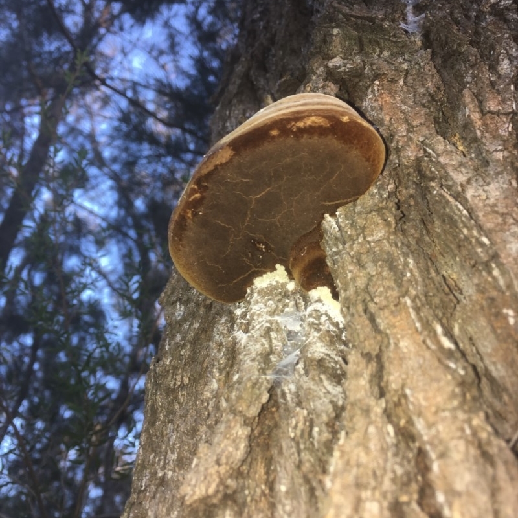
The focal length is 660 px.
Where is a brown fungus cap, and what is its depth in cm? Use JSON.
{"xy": [272, 194], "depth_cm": 42.8}
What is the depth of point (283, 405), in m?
0.392
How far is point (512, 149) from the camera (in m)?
0.441
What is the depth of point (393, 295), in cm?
38.3
